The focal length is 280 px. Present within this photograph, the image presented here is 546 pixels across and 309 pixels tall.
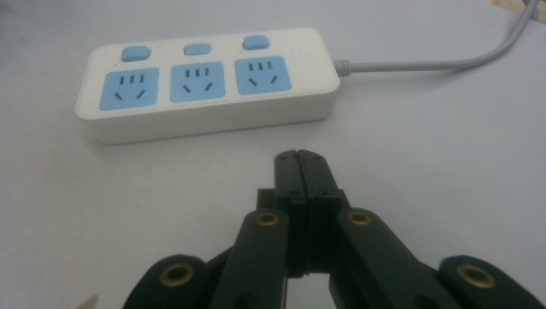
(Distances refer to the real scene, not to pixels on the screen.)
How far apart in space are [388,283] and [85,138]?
0.21m

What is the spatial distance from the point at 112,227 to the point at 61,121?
97 mm

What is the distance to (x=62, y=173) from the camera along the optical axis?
0.582 feet

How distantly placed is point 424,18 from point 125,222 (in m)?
0.32

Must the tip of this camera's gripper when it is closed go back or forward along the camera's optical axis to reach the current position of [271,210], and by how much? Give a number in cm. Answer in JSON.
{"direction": "back", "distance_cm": 3.7}

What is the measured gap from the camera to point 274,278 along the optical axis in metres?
0.05

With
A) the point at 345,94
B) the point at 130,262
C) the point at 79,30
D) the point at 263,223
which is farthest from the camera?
the point at 79,30

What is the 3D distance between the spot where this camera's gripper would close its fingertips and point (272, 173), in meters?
0.07

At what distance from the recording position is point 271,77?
0.18 m

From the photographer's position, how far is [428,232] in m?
0.16

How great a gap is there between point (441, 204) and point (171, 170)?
170 mm

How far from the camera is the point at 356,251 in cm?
6.0

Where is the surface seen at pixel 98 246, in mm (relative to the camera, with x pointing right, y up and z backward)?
(-96, -51, -154)

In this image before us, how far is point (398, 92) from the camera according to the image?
222 millimetres

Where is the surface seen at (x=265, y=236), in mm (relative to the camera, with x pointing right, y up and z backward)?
(-2, -19, -65)

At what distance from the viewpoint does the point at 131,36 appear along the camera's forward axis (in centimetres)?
25.1

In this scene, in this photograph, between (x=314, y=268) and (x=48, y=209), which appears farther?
(x=48, y=209)

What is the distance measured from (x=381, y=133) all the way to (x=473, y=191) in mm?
67

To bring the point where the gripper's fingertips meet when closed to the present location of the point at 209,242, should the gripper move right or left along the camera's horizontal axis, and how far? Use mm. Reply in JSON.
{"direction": "left", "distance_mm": 44}

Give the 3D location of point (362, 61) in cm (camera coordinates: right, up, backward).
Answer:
(7.8, 8.1, -24.3)

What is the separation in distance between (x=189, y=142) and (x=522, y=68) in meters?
0.28

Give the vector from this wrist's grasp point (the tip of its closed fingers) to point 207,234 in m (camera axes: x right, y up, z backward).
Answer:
(-0.045, -0.039, -0.046)

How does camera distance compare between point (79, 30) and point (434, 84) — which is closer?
point (434, 84)

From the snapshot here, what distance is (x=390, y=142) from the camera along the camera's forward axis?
0.20m

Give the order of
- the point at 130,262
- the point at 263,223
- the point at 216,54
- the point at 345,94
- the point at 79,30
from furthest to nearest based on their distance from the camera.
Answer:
the point at 79,30
the point at 345,94
the point at 216,54
the point at 130,262
the point at 263,223

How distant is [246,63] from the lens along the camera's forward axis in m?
0.19

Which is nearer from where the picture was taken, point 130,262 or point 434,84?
point 130,262
